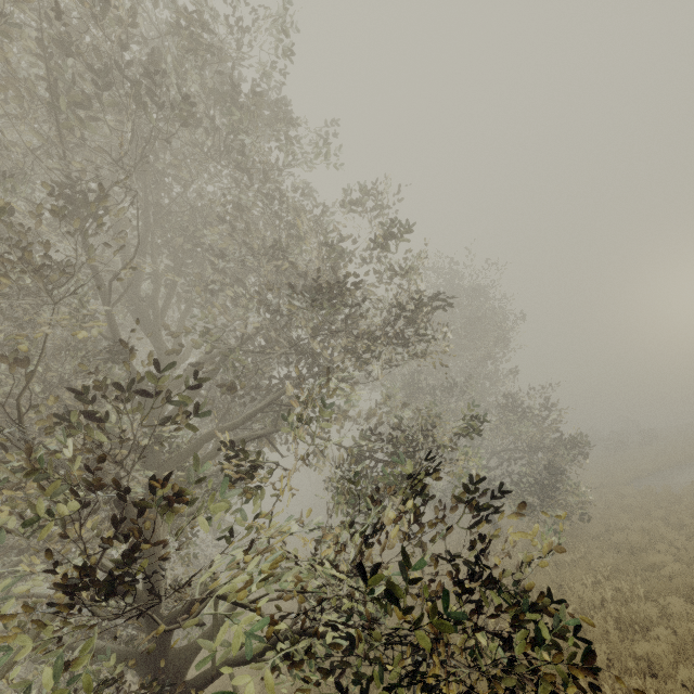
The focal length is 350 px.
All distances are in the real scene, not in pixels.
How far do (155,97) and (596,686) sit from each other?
8831mm

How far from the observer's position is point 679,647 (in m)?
7.25

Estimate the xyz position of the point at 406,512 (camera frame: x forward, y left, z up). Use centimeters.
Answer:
(471, -80, -225)

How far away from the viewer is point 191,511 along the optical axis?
7078mm

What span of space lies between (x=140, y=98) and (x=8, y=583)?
6059 mm

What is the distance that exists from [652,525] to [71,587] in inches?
724

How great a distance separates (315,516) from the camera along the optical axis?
33.3 metres

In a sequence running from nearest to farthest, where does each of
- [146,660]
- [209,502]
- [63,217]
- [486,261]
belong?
1. [209,502]
2. [63,217]
3. [146,660]
4. [486,261]

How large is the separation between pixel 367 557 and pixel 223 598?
2282mm

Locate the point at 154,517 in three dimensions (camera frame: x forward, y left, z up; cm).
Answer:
(347, 192, -171)

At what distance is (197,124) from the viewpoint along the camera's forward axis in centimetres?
648

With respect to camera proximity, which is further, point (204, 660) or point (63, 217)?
point (63, 217)

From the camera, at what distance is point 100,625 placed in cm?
677

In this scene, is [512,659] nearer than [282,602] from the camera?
Yes

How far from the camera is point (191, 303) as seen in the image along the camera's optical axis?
8.70 m

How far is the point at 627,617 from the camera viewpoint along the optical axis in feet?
27.5

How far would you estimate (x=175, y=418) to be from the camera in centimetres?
394

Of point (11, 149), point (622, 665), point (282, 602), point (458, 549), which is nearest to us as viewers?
point (11, 149)

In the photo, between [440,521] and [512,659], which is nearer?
[512,659]

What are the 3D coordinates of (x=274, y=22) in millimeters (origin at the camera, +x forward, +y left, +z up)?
(5512, 1145, 5159)
